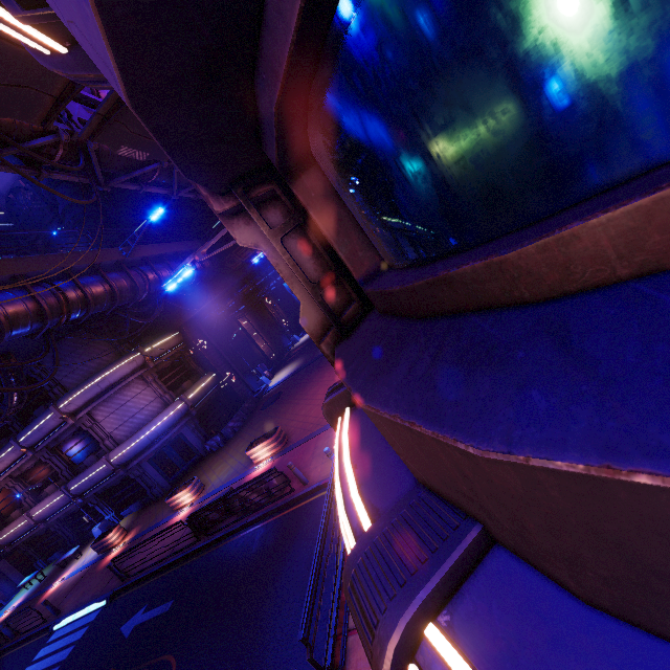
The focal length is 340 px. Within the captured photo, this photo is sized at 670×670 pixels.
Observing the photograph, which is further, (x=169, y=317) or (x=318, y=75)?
(x=169, y=317)

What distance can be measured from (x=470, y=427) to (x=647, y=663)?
729 millimetres

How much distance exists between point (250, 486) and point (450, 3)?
14.1m

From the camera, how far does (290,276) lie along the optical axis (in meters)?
3.48

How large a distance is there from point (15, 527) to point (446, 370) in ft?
124

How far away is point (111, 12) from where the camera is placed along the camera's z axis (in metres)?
1.03

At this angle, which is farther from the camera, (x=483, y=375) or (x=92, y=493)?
(x=92, y=493)

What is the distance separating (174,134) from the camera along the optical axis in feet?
5.64

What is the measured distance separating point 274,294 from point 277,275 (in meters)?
21.9

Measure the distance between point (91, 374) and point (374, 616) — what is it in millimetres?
26718

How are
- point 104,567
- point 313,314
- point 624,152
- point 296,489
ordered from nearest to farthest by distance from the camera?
point 624,152 → point 313,314 → point 296,489 → point 104,567

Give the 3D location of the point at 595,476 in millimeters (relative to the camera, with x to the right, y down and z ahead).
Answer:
(548, 299, 706)

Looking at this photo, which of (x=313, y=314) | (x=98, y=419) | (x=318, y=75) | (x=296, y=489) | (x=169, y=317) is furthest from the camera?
(x=169, y=317)

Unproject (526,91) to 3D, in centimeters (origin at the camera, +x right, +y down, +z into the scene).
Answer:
(55, -70, 97)

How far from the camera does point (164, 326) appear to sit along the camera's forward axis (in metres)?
28.5

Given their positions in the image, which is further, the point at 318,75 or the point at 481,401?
the point at 318,75

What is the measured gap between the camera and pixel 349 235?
2627mm

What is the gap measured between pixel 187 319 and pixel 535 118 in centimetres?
3034

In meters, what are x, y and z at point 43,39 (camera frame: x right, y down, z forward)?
(-2.27, -2.30, 2.61)

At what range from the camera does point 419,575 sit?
138 centimetres

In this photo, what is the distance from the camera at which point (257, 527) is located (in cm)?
1261

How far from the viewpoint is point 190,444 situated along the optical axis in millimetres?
25141

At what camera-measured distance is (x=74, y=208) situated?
80.7ft
